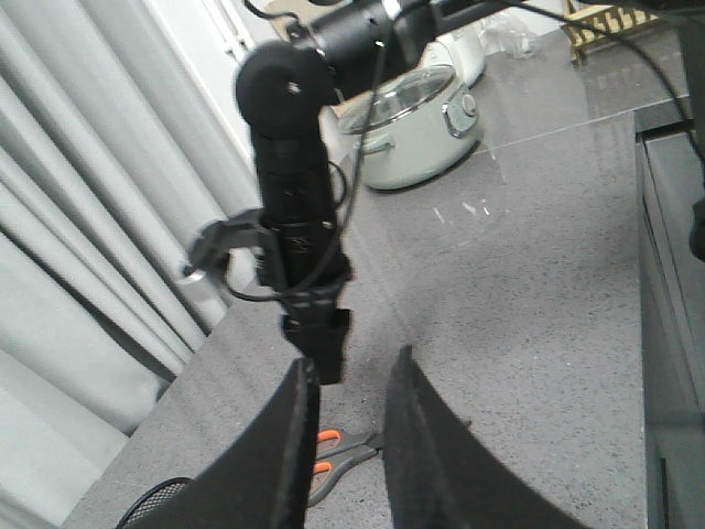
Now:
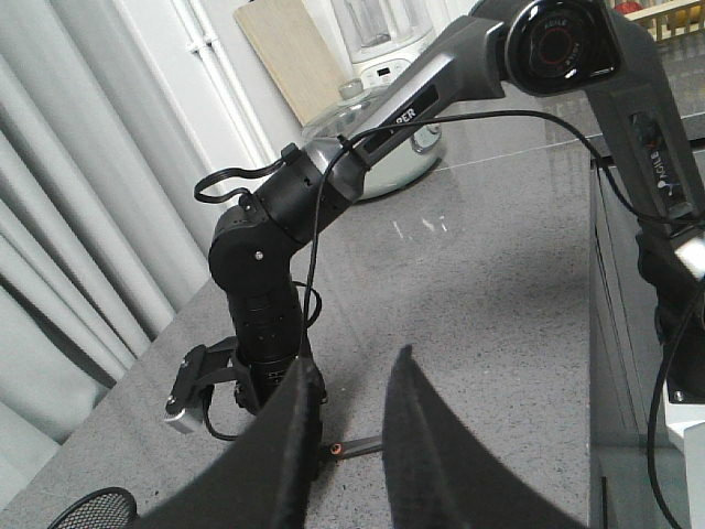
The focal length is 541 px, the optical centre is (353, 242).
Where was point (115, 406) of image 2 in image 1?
[176, 399]
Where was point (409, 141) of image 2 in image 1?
[445, 123]
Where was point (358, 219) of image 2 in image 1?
[399, 208]
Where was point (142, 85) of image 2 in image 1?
[182, 89]
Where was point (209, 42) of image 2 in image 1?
[243, 41]
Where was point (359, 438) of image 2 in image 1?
hidden
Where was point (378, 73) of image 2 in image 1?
hidden
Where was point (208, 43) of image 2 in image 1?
[242, 42]
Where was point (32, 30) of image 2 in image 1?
[76, 44]
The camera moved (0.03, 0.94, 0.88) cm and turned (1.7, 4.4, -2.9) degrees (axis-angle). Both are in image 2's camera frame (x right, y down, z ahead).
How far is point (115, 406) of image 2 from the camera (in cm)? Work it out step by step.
Match in image 1: (176, 399)
Lens distortion: small
With the camera's turn undone = (176, 399) rotated by (-1.7, -4.4, 2.9) degrees = (118, 411)
Shift in y = 411 − 406 = 5 px, too small to triangulate
Depth ≈ 72.7 cm
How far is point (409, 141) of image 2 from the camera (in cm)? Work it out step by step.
Match in image 1: (445, 123)
Lens distortion: small
With the camera's turn undone = (445, 123) rotated by (-1.7, -4.4, 2.9) degrees = (408, 145)
Shift in y = 145 − 141 = 4 px, too small to triangulate
Depth ≈ 92.7 cm
